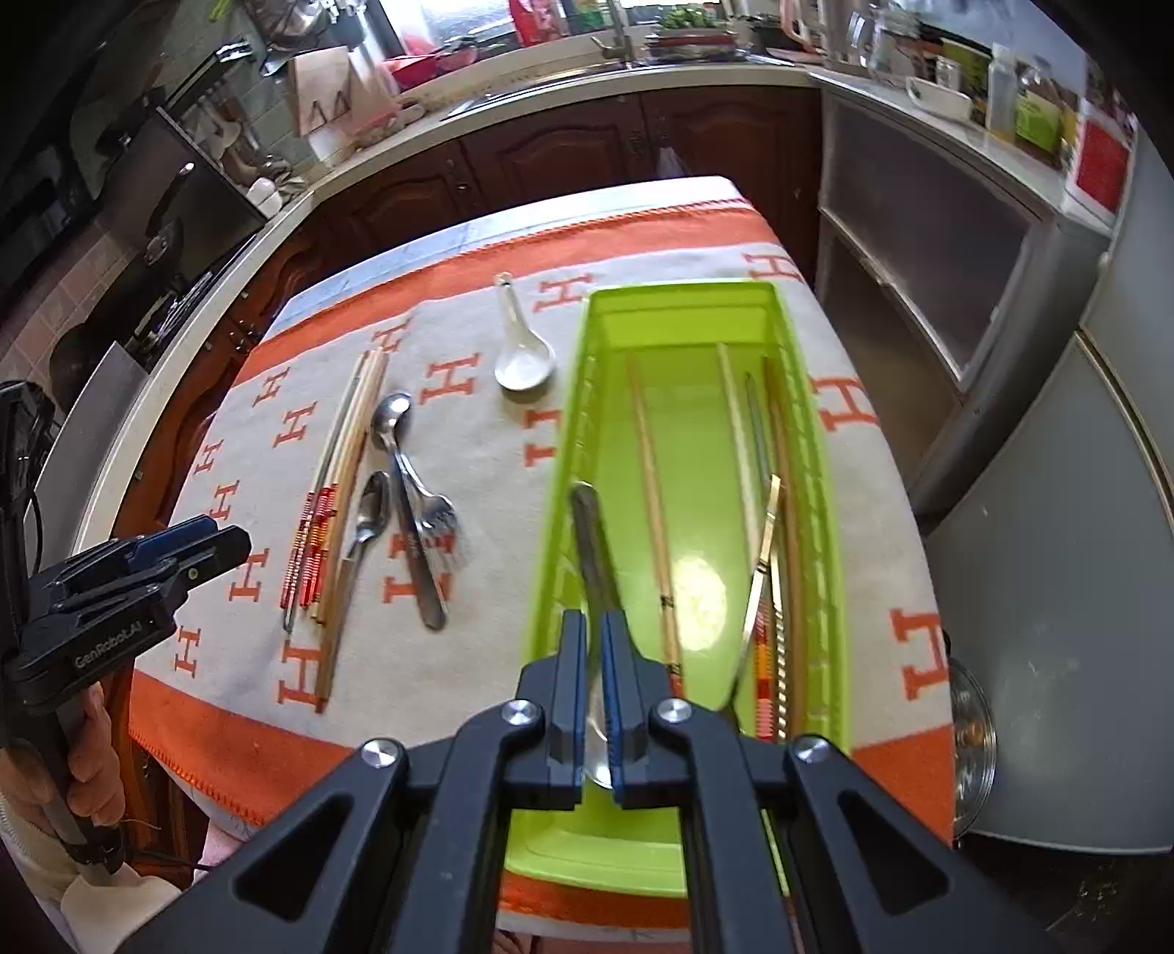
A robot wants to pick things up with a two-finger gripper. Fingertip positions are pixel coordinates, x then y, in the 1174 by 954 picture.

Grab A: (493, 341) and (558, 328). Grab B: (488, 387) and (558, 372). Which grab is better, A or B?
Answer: A

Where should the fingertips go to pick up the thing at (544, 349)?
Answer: [[494, 345], [555, 329]]

